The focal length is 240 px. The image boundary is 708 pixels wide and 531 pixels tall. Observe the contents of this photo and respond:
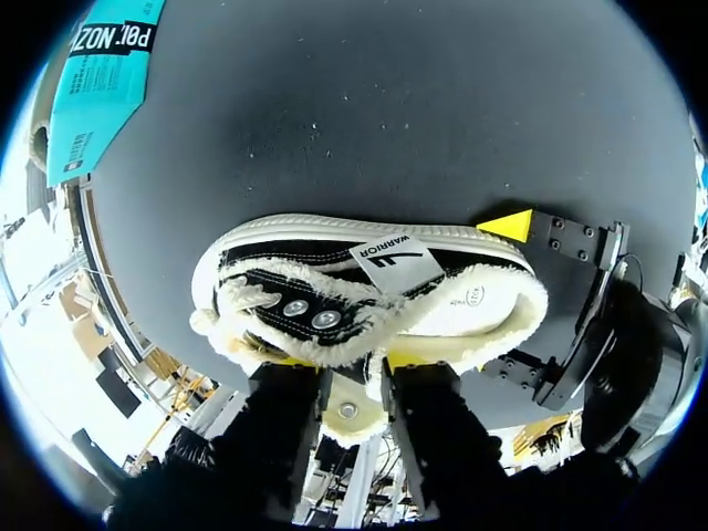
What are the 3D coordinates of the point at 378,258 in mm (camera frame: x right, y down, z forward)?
(10, -1, 107)

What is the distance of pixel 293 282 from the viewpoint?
0.111 m

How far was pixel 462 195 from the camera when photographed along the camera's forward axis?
0.435 ft

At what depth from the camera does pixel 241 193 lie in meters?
0.167

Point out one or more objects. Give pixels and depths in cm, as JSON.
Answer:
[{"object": "fleecy shoe tongue", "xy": [349, 399], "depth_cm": 10.9}]

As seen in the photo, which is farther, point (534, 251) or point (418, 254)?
point (534, 251)

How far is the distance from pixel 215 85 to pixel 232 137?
0.061 meters

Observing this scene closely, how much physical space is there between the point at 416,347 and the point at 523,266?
84mm

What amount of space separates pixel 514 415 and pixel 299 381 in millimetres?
318

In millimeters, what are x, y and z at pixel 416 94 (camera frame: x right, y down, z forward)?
(37, -101, 113)

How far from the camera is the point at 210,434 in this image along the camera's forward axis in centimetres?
109.4

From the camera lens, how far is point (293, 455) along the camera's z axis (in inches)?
1.89

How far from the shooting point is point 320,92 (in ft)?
0.408

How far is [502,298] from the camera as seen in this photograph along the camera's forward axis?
12.5 cm

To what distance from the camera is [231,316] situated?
4.23 inches

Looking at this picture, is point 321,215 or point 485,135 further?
point 321,215

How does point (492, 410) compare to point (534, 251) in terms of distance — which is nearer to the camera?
point (534, 251)

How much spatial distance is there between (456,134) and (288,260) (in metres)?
0.124
